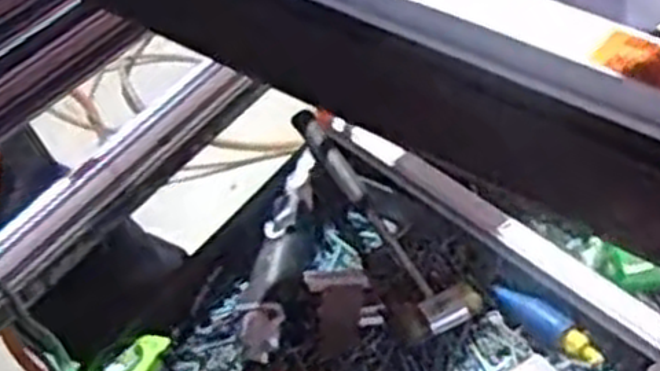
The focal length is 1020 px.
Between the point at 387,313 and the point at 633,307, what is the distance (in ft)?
0.702

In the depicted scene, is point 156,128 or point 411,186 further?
point 411,186

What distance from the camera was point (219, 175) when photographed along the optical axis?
1.881 metres

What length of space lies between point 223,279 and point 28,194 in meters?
0.206

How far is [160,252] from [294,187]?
31.3 cm

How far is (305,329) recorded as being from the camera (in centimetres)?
96.7

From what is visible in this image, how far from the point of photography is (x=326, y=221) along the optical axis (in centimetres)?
102.8

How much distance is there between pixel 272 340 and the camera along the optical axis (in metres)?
0.907

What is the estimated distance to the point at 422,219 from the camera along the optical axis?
1.002 m

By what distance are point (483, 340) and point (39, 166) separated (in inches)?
17.02

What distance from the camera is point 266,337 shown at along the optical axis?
0.904 m

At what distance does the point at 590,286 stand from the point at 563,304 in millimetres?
29

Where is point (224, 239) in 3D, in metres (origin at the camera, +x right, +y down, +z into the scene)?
(-0.107, 0.055, 1.032)

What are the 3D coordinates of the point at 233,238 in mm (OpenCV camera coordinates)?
(-98, 54, 1033)

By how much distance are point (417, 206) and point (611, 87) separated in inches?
24.27

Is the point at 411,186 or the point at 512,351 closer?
the point at 512,351

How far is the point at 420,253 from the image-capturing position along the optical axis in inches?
38.94

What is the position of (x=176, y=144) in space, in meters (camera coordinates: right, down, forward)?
(-0.139, -0.037, 0.922)

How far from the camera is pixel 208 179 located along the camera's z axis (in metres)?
1.879

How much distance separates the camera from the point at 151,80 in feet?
7.266
